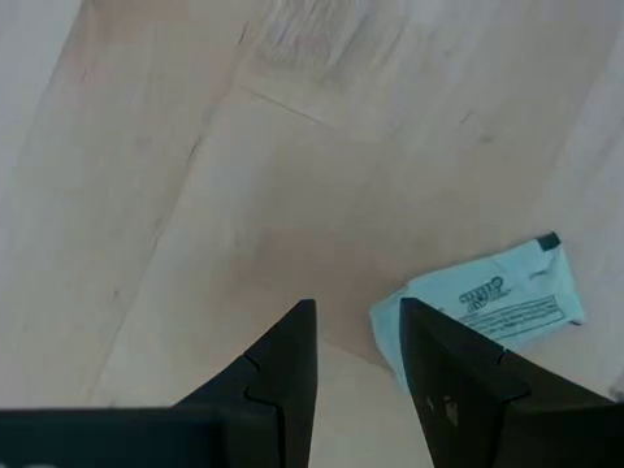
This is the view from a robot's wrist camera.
pixel (311, 359) depth (inches): 3.3
pixel (449, 73) z-depth (inches): 4.5
distance pixel (562, 118) to pixel (417, 120) (inches): 1.6
pixel (562, 118) depth value (inches): 4.5
